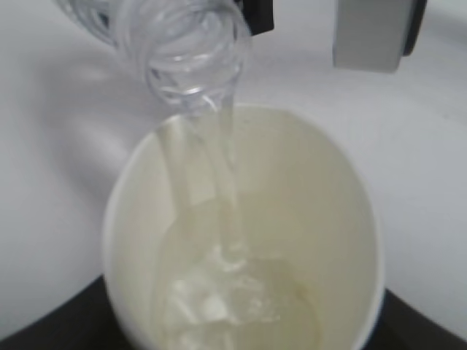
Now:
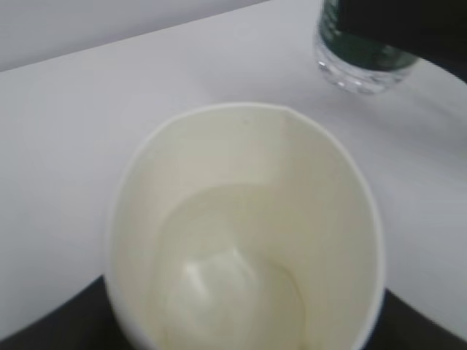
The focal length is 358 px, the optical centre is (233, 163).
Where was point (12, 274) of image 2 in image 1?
out of view
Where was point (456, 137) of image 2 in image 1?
[287, 58]
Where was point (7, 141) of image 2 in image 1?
out of view
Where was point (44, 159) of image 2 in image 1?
out of view
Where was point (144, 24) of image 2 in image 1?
out of view
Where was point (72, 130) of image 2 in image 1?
out of view
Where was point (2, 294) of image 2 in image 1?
out of view
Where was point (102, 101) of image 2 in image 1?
out of view
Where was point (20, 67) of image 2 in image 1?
out of view
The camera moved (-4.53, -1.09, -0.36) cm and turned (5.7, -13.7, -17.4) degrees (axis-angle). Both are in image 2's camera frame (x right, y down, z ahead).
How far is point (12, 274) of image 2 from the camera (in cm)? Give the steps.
Same point in image 1: out of view, so can't triangulate
Depth by eye ≈ 21.6 cm
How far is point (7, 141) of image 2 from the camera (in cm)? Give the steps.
Same point in image 1: out of view, so can't triangulate
Depth by eye ≈ 29.2 cm
